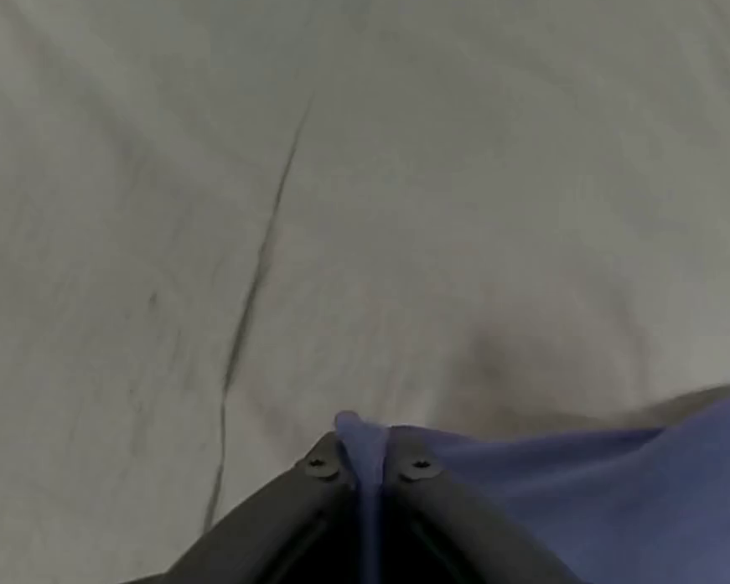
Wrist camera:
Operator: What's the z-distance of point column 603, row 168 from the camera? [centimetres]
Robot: Close to 21.8 cm.
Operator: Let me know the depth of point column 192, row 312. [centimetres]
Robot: The depth is 17.6 cm.
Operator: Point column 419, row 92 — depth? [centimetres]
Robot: Close to 23.3 cm.
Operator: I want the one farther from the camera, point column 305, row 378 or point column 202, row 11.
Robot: Point column 202, row 11 is farther.
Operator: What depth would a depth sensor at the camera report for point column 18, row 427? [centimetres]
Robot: Roughly 15.0 cm.
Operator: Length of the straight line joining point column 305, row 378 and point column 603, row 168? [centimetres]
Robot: Around 17.7 cm, point to point.
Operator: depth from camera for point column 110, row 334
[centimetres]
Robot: Approximately 16.9 cm.
